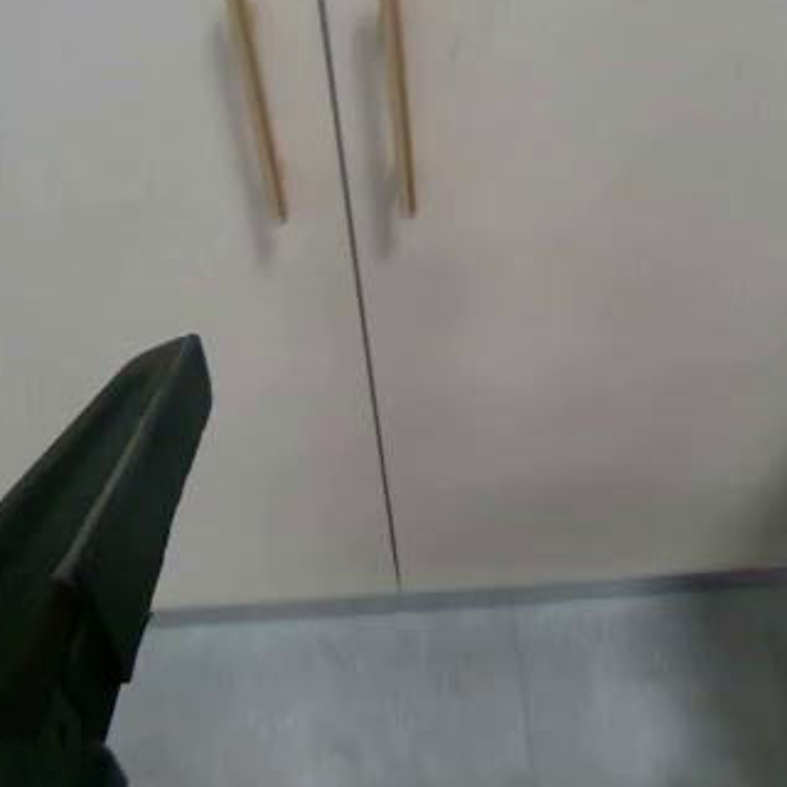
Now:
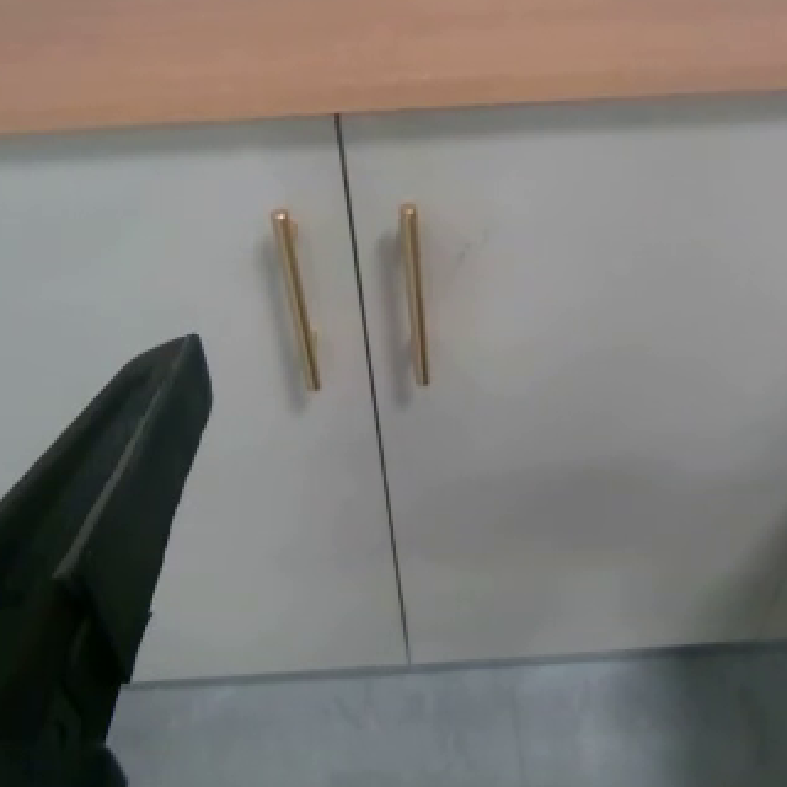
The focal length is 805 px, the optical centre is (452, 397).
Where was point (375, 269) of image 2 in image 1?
[351, 65]
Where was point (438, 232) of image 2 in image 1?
[427, 13]
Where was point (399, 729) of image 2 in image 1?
[389, 672]
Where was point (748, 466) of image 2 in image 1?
[784, 346]
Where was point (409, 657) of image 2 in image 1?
[400, 586]
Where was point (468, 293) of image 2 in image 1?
[462, 102]
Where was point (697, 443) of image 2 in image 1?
[726, 315]
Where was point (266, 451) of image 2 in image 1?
[230, 315]
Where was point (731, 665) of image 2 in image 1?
[755, 603]
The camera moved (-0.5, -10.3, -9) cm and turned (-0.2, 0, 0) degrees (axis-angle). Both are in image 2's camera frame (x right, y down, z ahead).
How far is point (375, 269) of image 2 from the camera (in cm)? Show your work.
Match in image 1: (351, 65)
Lens distortion: small
With the camera's turn undone = (351, 65) rotated by (0.2, 0, 0) degrees = (351, 62)
Disparity in y = 62 - 269 = -207 px
Pixels from centre = 62 - 397 = -335 px
Depth = (focal length * move down - pixels from centre * move ahead) / disparity = (805 * (-10.3) - (-335) * (-9)) / (-207) = (-8291.5 - 3015) / (-207) = -11306.5 / (-207) = 54.6 cm
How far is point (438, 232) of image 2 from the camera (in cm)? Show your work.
Match in image 1: (427, 13)
Lens distortion: small
With the camera's turn undone = (427, 13) rotated by (0.2, 0, 0) degrees = (427, 10)
Disparity in y = 10 - 232 = -222 px
Pixels from centre = 10 - 397 = -387 px
Depth = (focal length * move down - pixels from centre * move ahead) / disparity = (805 * (-10.3) - (-387) * (-9)) / (-222) = (-8291.5 - 3483) / (-222) = -11774.5 / (-222) = 53.0 cm
